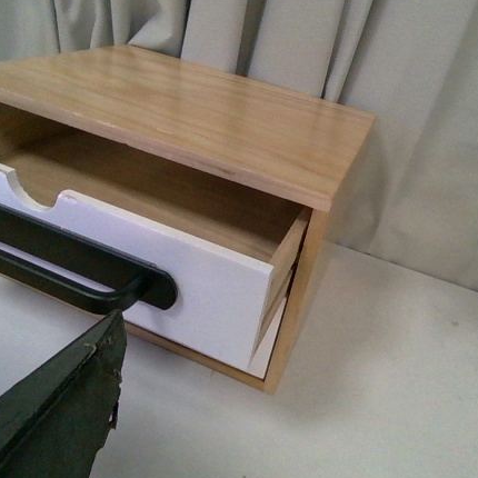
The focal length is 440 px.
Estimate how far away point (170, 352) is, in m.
0.426
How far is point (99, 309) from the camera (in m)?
0.245
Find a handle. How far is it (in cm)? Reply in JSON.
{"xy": [136, 280], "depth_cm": 25.7}
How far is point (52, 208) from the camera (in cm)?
26.9
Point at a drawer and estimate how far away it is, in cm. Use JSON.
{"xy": [235, 282], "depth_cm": 24.7}
